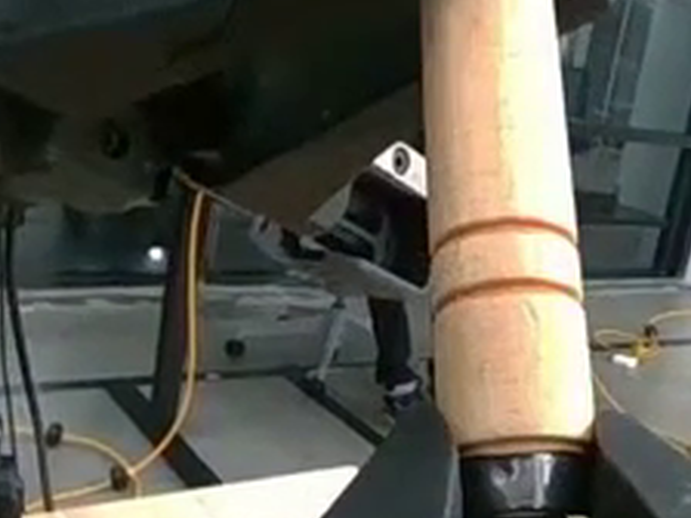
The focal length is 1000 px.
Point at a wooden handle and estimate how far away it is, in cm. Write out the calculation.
Pixel: (513, 343)
Edge pixels: (431, 178), (570, 165)
Apparent size = sqrt((570 - 431)^2 + (178 - 165)^2) = 140 px
Physical size: about 1.5 cm
Depth = focal length * physical size / apparent size = 1000 * 1.5 / 140 = 10.7 cm
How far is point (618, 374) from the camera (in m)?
4.202
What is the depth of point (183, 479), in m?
2.613
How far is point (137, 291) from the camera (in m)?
3.852
